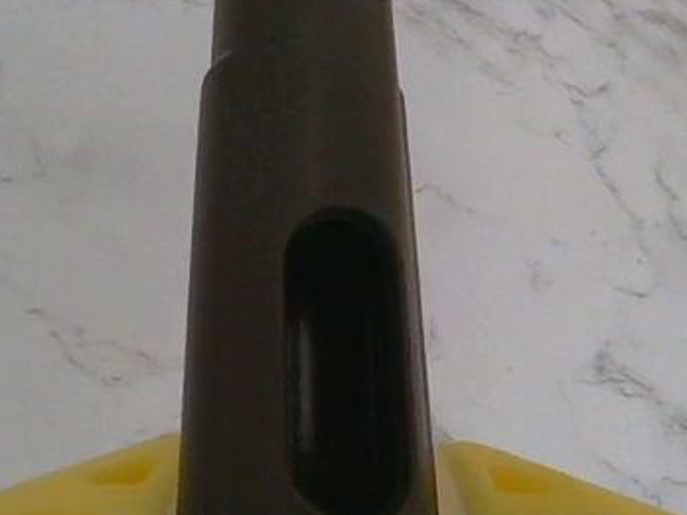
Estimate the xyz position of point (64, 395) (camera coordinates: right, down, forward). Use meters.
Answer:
(-0.071, 0.035, 0.193)

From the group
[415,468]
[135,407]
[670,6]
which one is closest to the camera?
[415,468]

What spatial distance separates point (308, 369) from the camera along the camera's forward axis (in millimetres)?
82

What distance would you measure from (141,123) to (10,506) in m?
0.172

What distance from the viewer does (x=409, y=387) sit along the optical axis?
0.075m

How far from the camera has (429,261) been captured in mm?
264

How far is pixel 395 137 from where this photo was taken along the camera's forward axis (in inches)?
3.27

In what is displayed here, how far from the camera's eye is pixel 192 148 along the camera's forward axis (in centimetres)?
23.7

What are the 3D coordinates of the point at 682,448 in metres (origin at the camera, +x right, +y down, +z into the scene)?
(0.123, 0.070, 0.286)

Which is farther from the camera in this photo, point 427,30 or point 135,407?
point 427,30

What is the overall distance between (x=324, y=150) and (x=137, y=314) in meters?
0.146

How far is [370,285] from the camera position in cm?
7.9

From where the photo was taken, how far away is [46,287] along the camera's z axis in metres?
0.201

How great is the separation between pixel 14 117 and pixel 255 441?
0.179 m

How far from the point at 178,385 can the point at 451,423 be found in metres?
0.087

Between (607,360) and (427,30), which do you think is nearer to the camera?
(607,360)

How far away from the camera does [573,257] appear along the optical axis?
0.297 m

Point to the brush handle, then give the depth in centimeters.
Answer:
[299, 263], 7.9 centimeters
